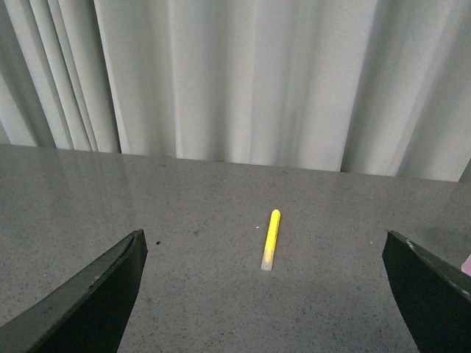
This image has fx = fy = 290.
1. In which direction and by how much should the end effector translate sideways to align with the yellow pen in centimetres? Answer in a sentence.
Seen from the wrist camera, the yellow pen is offset from the fingertips by 4.6 cm to the right.
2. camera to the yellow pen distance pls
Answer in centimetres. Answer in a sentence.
Along the camera's viewing axis, the yellow pen is 46.1 cm out.
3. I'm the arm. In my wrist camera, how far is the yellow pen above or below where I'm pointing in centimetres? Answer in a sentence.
In the gripper's frame, the yellow pen's up/down displacement from the approach line is 24.8 cm down.
